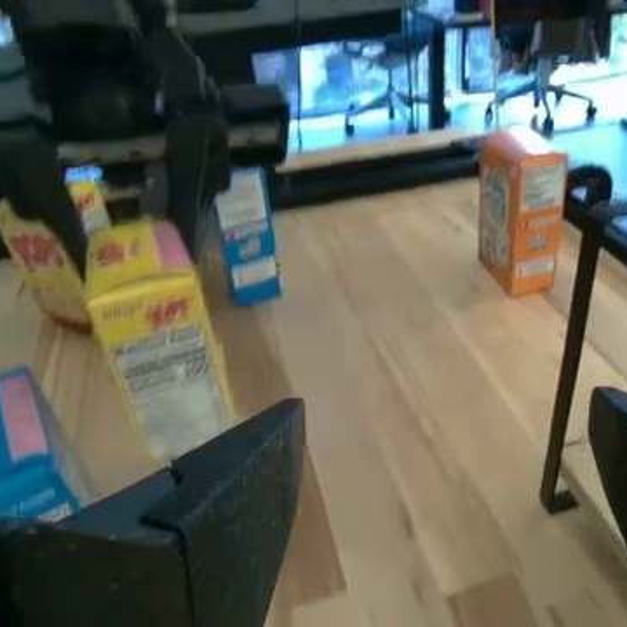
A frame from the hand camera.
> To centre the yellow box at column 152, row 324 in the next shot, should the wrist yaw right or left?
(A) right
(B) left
B
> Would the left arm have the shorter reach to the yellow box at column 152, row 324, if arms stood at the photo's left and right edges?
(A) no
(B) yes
B
